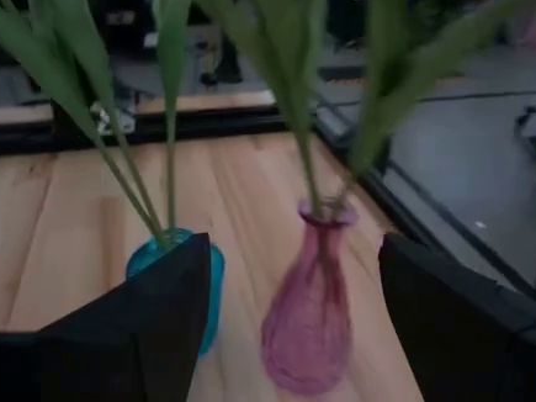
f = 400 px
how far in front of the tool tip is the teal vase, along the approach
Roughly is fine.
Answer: 15 centimeters
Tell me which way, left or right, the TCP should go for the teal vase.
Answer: Left
